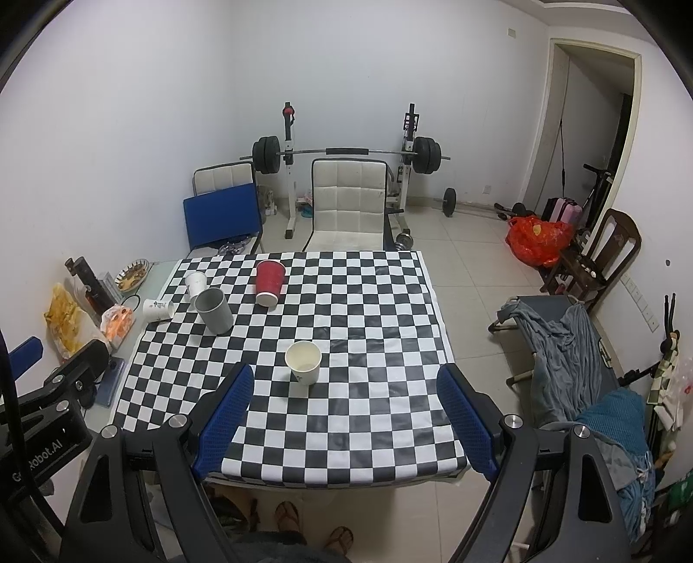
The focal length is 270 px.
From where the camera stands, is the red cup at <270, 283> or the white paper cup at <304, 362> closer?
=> white paper cup
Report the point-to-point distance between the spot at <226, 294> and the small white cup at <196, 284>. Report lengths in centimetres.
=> 10.8
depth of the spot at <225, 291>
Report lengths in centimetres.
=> 82.2
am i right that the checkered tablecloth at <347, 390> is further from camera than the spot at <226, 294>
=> Nope.
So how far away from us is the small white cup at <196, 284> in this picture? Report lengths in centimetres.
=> 76.0
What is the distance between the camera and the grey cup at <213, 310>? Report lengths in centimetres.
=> 63.6
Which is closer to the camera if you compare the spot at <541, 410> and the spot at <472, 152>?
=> spot at <541, 410>
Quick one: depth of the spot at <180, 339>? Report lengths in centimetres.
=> 68.2
